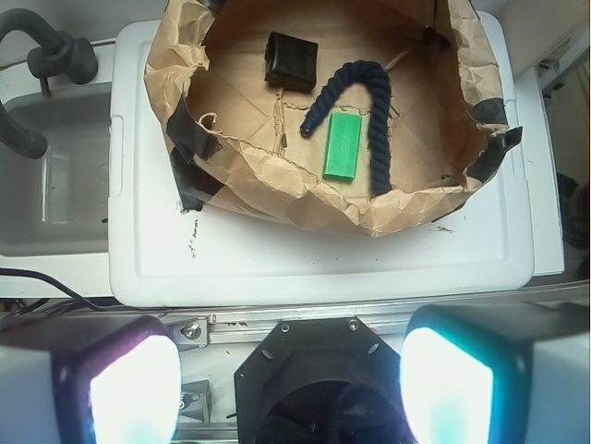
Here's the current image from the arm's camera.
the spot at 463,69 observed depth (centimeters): 19.4
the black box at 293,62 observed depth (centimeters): 27.0
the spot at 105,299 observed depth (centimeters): 28.8
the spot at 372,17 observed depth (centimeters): 28.4
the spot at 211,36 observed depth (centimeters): 28.9
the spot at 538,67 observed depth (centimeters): 28.4
